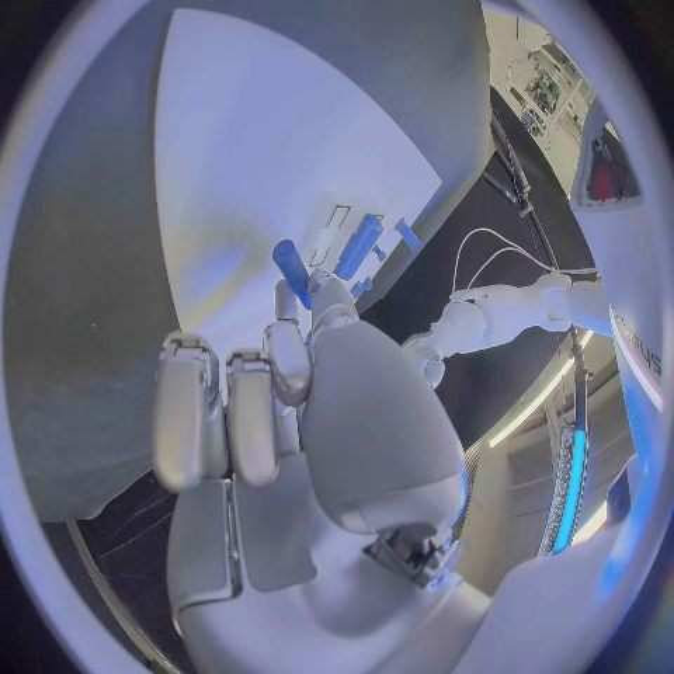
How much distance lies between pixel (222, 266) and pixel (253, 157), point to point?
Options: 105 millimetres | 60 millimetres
60 millimetres
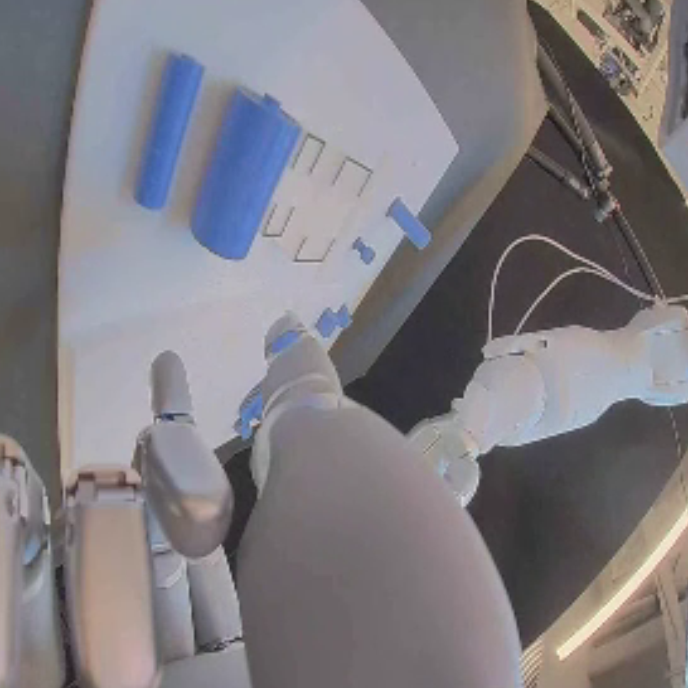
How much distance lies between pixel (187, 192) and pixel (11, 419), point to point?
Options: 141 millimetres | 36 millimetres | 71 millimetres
141 millimetres
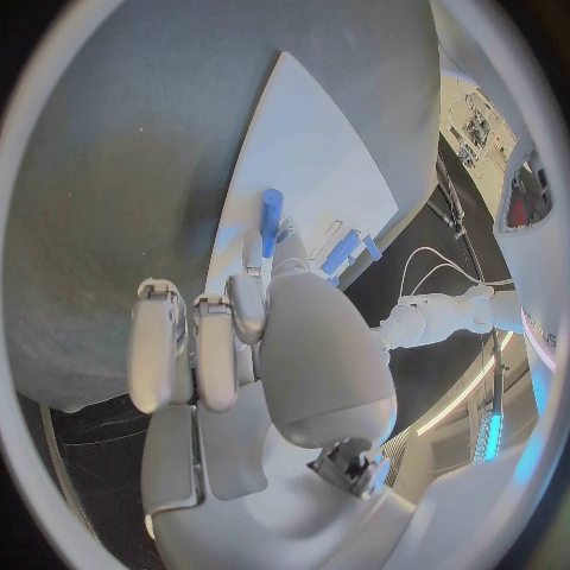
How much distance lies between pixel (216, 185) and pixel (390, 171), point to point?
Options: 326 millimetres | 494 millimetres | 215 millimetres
215 millimetres
